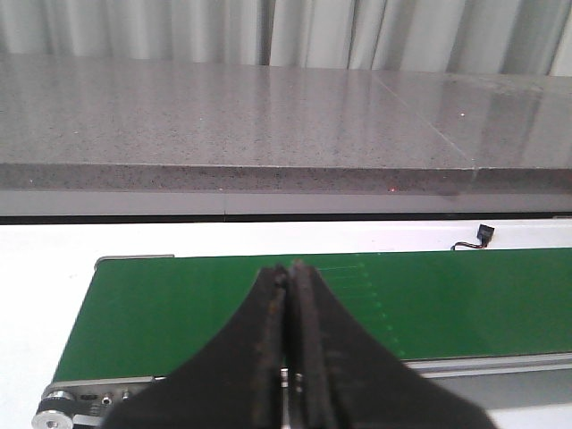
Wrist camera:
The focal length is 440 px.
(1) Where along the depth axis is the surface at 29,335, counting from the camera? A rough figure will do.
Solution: 45 centimetres
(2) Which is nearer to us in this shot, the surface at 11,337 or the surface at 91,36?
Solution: The surface at 11,337
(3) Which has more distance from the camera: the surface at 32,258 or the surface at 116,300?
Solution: The surface at 32,258
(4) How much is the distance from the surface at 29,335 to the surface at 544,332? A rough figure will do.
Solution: 50 centimetres
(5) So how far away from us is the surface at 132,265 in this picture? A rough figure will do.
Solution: 45 centimetres
